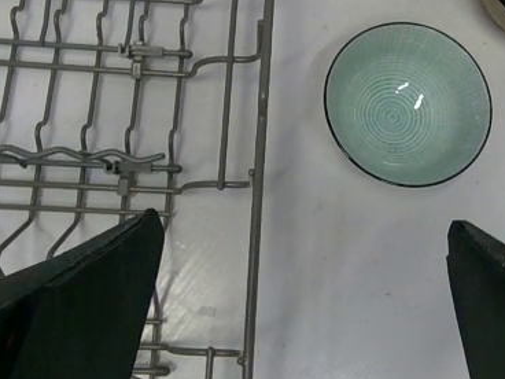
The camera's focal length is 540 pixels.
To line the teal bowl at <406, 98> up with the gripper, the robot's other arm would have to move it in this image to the left.
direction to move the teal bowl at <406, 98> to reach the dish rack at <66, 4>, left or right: left
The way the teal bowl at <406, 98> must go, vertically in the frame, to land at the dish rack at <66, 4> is up.
